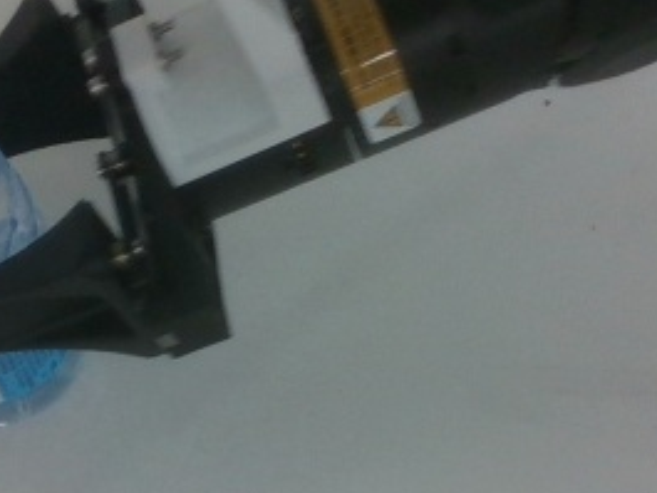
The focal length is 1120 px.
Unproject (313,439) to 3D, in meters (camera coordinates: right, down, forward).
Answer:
(-0.005, 0.069, 0.399)

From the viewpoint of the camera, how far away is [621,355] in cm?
41.6

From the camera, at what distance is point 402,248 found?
1.479ft

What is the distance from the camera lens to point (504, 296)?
0.435 metres

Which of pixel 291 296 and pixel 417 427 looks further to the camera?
pixel 291 296

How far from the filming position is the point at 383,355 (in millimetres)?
420

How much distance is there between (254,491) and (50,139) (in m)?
0.139

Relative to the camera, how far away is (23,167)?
19.19 inches

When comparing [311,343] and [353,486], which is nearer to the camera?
[353,486]

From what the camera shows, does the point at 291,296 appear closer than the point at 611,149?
Yes

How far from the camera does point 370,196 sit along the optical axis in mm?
469

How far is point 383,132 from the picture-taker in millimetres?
302

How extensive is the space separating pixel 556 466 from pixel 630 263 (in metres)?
0.095

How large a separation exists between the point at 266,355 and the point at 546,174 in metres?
0.142

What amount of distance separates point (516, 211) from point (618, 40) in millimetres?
169

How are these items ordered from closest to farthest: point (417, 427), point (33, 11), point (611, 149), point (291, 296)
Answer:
1. point (33, 11)
2. point (417, 427)
3. point (291, 296)
4. point (611, 149)

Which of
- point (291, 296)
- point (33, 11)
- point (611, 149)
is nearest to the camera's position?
point (33, 11)

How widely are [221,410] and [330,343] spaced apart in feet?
0.162

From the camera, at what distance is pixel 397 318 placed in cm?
43.1

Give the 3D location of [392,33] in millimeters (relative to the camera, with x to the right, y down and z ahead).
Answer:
(16, -54, 291)

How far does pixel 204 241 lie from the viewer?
11.89 inches

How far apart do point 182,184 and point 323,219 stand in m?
0.168

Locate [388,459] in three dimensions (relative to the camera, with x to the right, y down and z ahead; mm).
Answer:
(21, 75, 393)
